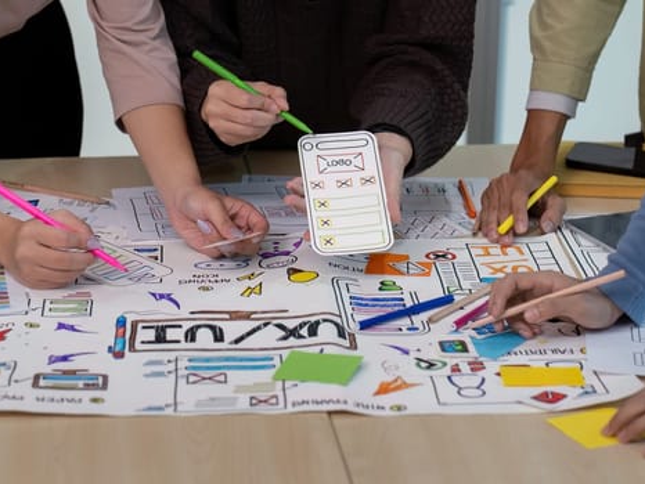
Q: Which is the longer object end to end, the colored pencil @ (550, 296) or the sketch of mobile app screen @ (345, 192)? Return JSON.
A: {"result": "colored pencil"}
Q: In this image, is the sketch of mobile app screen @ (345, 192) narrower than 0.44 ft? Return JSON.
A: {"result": true}
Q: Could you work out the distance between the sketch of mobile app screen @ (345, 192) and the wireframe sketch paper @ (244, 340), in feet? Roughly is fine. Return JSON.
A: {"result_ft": 1}
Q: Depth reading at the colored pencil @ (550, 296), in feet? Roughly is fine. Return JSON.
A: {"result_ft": 6}
